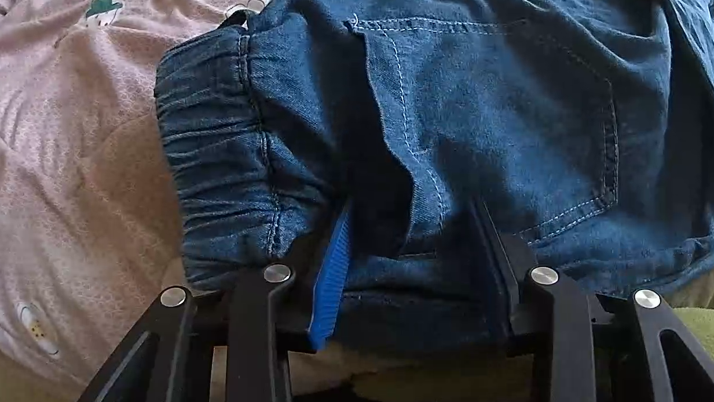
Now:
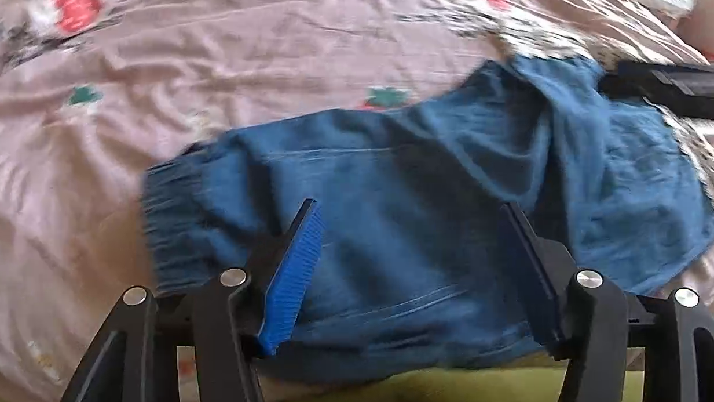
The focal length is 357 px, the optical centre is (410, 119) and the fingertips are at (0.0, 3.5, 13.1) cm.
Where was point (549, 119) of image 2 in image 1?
[664, 10]
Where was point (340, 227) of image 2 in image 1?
[449, 118]
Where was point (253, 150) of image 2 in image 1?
[323, 17]
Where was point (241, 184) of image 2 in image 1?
[306, 64]
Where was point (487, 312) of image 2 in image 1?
[638, 234]
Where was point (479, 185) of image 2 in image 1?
[616, 68]
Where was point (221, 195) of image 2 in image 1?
[277, 81]
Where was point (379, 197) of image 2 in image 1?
[494, 81]
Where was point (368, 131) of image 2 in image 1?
[472, 2]
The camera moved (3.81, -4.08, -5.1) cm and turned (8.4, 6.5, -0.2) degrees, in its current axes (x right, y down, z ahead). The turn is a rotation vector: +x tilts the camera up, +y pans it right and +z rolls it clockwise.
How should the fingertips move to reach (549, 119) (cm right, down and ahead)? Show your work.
In image 1: (664, 10)
Lens distortion: too large to triangulate
Depth by eye ~ 25.9 cm
Right of the camera ~ 10.6 cm
Down from the camera ~ -0.1 cm
Offset = (right, down, depth) - fingertips = (10.6, -0.1, 25.9) - (0.0, 3.5, 13.1) = (10.6, -3.6, 12.8) cm
Would closing now pinch that exact spot? no
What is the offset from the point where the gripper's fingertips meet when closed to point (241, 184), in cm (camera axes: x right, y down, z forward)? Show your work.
In image 1: (306, 64)
Lens distortion: too large to triangulate
Depth by eye ~ 16.3 cm
Right of the camera ~ -8.5 cm
Down from the camera ~ 3.3 cm
Offset = (right, down, depth) - fingertips = (-8.5, 3.3, 16.3) - (0.0, 3.5, 13.1) = (-8.5, -0.2, 3.2) cm
Would closing now pinch that exact spot? no
